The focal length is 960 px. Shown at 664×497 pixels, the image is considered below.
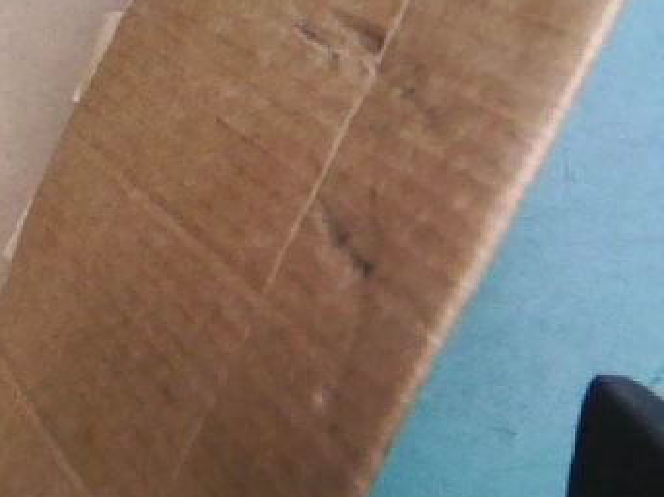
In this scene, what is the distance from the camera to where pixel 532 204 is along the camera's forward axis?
0.234m

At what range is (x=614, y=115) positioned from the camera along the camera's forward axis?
231 millimetres

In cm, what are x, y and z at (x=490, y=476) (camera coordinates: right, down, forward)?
(3.8, 5.6, 24.4)

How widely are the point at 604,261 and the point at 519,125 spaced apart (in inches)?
5.23

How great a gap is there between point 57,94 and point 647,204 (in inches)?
5.58

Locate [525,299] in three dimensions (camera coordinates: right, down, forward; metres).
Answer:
(0.046, 0.012, 0.237)

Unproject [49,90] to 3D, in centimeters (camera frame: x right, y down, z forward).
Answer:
(-6.6, -3.7, 21.8)

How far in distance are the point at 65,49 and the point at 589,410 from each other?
148 millimetres

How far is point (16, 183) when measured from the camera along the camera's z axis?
221mm

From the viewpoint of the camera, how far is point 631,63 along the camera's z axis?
0.752 feet

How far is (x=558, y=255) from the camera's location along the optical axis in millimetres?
236

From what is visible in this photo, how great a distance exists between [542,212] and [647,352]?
1.66 inches

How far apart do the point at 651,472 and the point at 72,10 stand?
16.3 centimetres

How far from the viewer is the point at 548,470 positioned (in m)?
0.244

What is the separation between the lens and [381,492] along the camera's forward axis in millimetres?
244

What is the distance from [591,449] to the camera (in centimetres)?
12.0

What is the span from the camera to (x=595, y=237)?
9.28 inches
